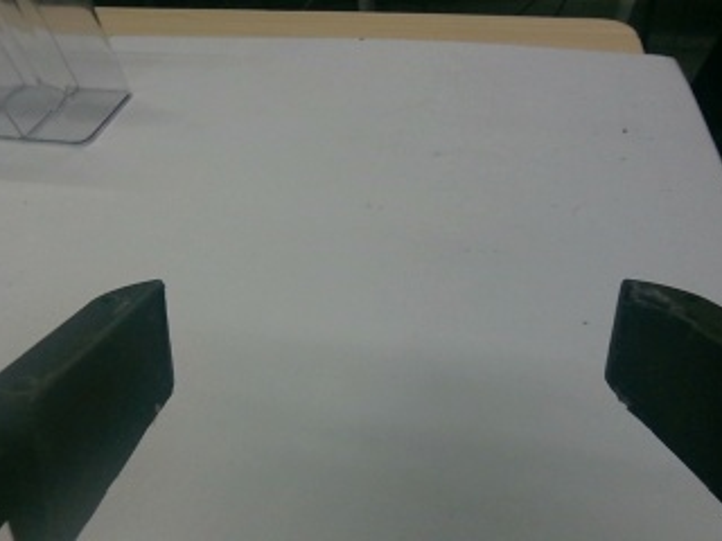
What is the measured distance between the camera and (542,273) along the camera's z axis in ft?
0.695

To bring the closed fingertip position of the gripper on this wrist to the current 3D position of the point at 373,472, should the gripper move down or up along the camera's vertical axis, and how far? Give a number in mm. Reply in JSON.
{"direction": "down", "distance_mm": 60}

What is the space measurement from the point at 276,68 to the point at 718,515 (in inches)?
12.57

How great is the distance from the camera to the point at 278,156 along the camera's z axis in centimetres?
26.7

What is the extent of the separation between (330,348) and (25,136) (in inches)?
9.45

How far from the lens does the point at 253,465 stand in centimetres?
16.3

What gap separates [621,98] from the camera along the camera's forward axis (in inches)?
11.46

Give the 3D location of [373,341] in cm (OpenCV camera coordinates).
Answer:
(0.5, 2.8, 19.3)

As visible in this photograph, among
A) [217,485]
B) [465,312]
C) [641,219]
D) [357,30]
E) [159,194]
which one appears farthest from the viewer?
[357,30]

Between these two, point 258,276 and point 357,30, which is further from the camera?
point 357,30

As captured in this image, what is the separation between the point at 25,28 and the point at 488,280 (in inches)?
10.50

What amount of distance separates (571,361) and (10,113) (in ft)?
1.066

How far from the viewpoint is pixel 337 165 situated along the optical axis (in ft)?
0.855

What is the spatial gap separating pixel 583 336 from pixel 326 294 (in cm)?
10.3

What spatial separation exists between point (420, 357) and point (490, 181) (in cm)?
10.8

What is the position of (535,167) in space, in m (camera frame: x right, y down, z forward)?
(0.090, -0.053, 0.255)

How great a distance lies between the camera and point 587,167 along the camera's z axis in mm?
254

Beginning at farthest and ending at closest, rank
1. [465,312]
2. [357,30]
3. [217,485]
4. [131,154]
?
[357,30]
[131,154]
[465,312]
[217,485]

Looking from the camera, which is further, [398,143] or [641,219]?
[398,143]

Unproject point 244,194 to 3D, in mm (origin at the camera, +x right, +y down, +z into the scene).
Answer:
(-59, -39, 249)

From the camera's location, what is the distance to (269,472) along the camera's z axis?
162 millimetres

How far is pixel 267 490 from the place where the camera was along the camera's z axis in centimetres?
15.8

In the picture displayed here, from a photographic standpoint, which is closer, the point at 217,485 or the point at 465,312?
the point at 217,485

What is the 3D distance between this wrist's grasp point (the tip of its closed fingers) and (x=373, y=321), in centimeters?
8.7

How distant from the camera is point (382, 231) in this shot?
0.230 m

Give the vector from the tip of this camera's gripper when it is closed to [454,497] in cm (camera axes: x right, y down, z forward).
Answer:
(2.5, 6.5, 4.3)

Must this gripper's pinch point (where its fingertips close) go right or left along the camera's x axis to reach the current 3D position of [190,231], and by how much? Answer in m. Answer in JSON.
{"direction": "left", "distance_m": 0.087}
